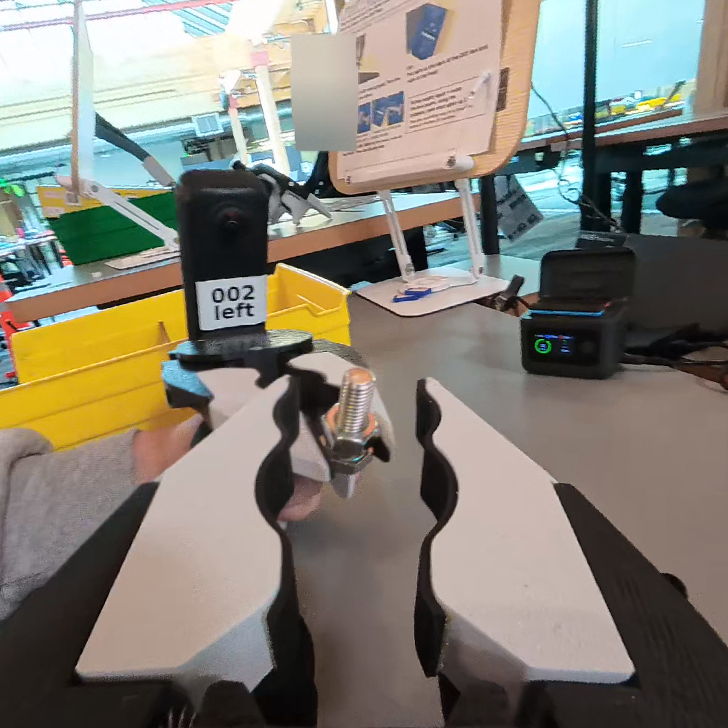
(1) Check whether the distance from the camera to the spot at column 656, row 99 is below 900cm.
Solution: yes
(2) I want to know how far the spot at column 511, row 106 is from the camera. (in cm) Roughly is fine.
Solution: 58cm
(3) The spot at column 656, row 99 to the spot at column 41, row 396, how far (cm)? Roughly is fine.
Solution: 504cm
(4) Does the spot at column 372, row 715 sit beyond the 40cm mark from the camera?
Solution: no
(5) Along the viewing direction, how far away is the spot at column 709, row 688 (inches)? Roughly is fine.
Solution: 2in
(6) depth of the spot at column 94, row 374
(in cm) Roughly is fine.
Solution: 33cm
